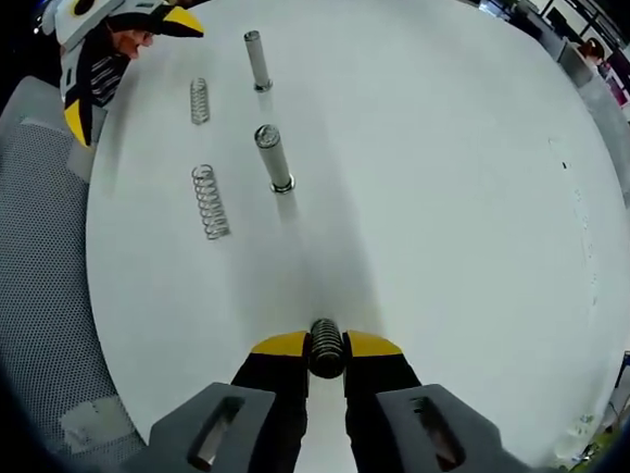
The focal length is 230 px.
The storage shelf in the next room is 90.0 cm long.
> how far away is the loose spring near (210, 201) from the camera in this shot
around 0.15 m
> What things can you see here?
There are metal pins, coil springs, a white table, two grippers with yellow tips, grey mesh at the left and a person in the background.
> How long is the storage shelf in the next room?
90.0 cm
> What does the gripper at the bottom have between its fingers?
A dark coiled, spring-like part
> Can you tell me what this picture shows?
A gripper with yellow-tipped fingers holds a dark coiled part over a white table with two loose springs and two upright metal pins, while another gripper is partly visible at the top left.
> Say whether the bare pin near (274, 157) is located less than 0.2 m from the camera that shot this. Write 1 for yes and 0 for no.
1
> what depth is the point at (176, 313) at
around 0.13 m
